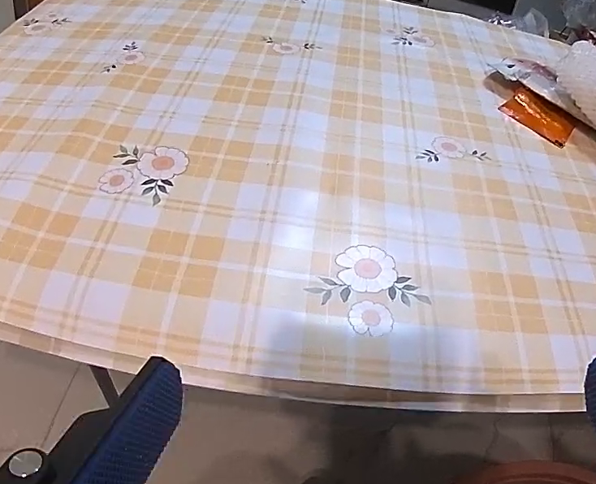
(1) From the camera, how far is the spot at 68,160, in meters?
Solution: 0.357 meters.
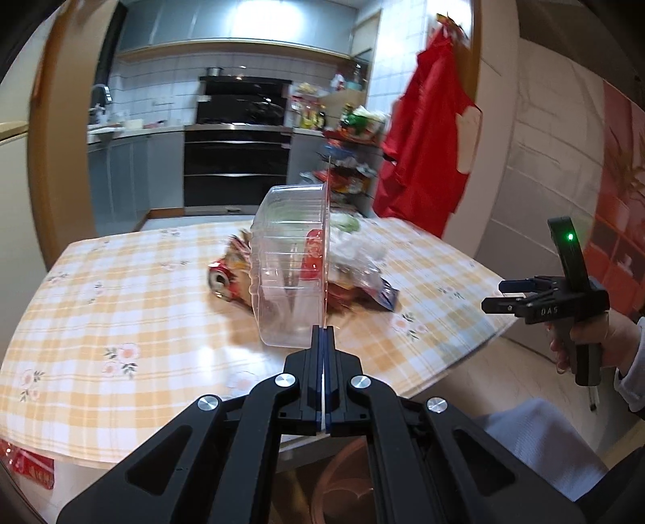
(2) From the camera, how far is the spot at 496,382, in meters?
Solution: 0.839 meters.
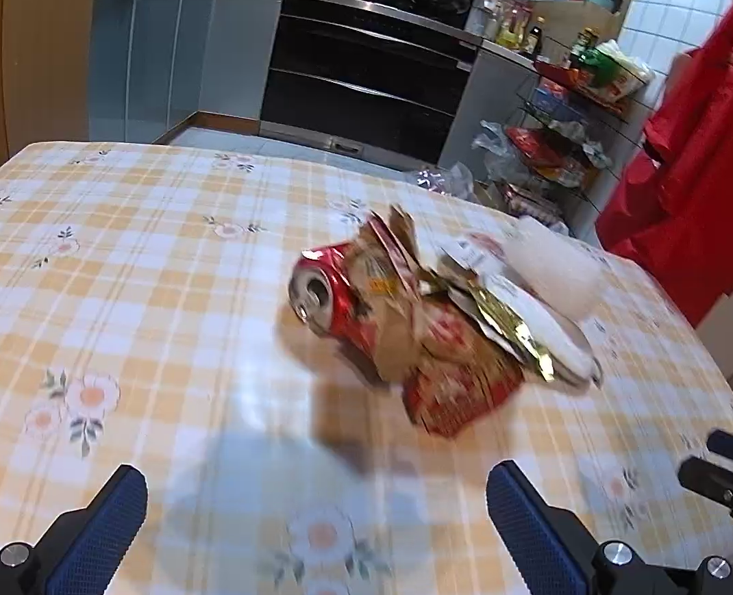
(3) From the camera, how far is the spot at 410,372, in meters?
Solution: 0.272 meters.
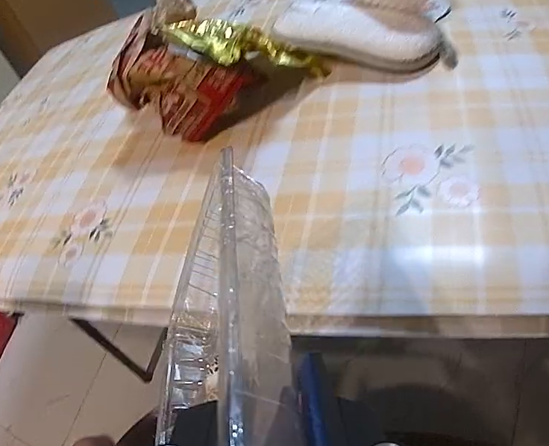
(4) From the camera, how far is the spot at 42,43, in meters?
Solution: 0.997 meters.
